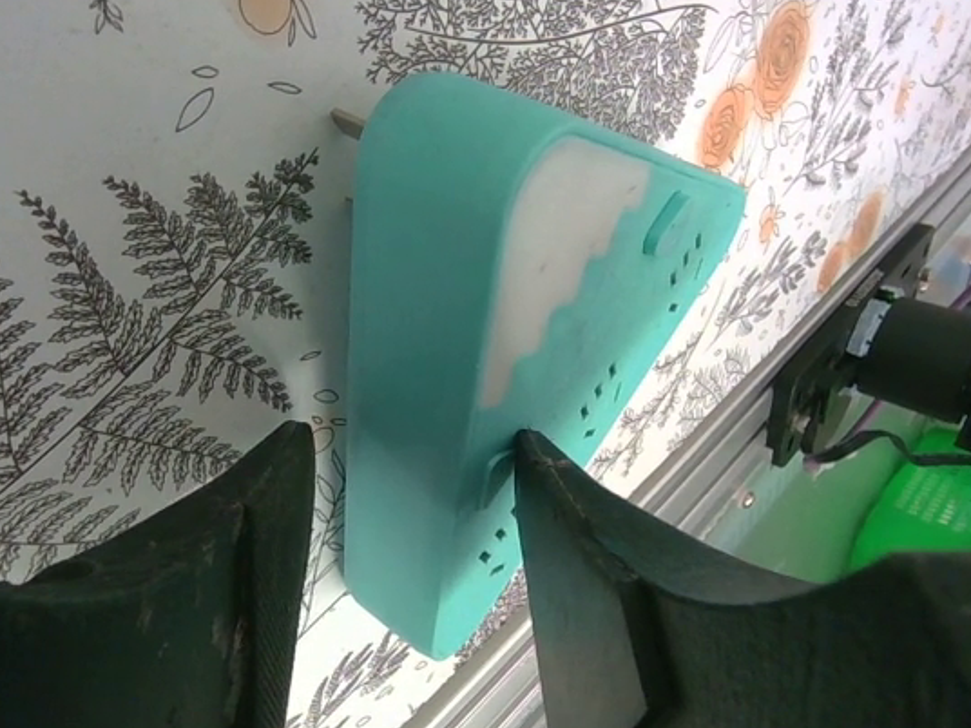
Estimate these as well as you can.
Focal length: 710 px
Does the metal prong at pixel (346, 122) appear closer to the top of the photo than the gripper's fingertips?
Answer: yes
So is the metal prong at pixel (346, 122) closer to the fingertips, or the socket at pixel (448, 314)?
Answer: socket
